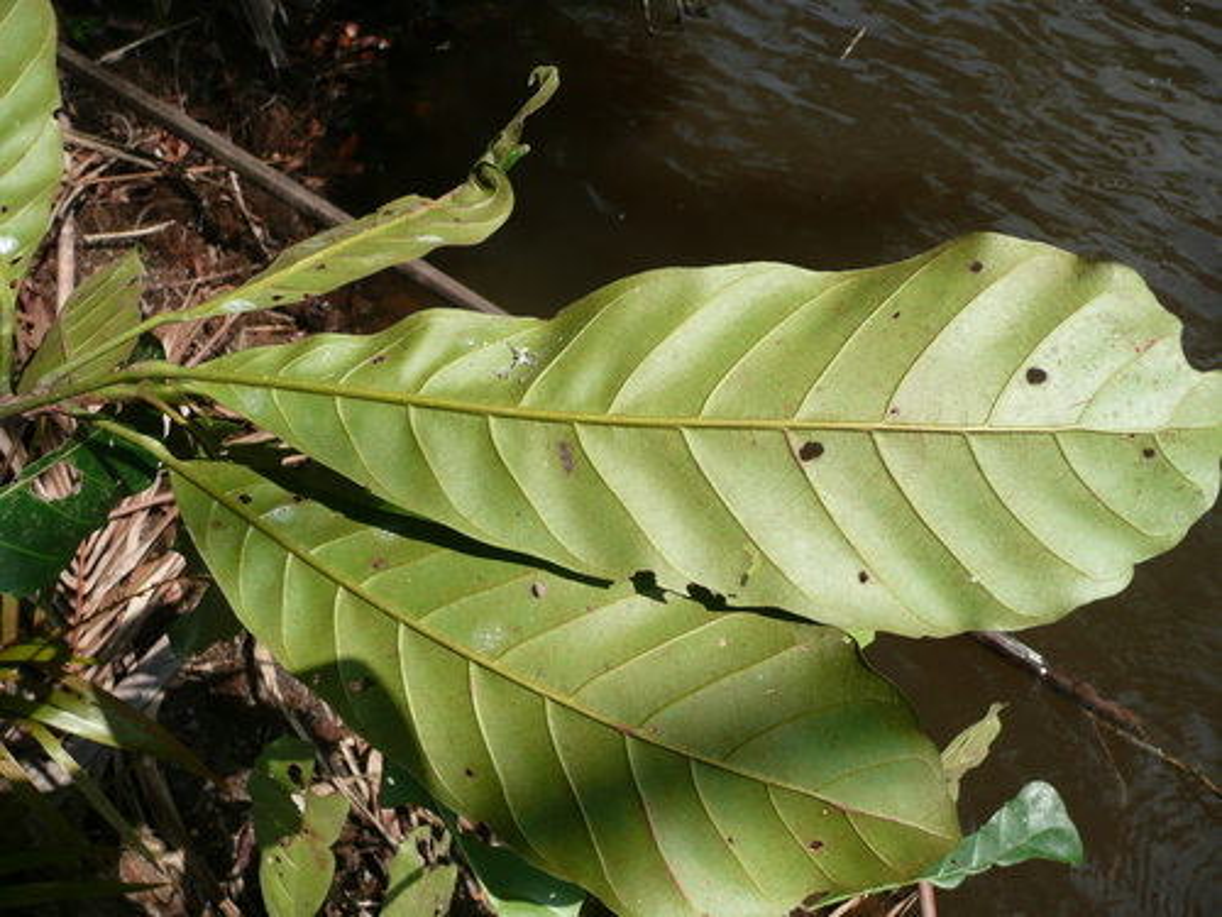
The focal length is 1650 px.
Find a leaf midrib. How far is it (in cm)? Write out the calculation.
Location: (639, 416)
Edge pixels: (155, 372), (1211, 424)
Apparent size = sqrt((1211 - 155)**2 + (424 - 372)**2) = 1057 px
Physical size ~ 28.3 cm
Distance from the camera = focal length * physical size / apparent size = 1650 * 28.3 / 1057 = 44.2 cm
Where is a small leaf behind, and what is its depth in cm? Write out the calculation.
Location: (394, 228)
Edge pixels: (189, 316), (556, 86)
Apparent size = sqrt((556 - 189)**2 + (316 - 86)**2) = 433 px
Physical size ~ 12.8 cm
Distance from the camera = focal length * physical size / apparent size = 1650 * 12.8 / 433 = 48.8 cm
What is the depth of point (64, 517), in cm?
46.1
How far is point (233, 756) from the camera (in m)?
0.669
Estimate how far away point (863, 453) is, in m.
0.402
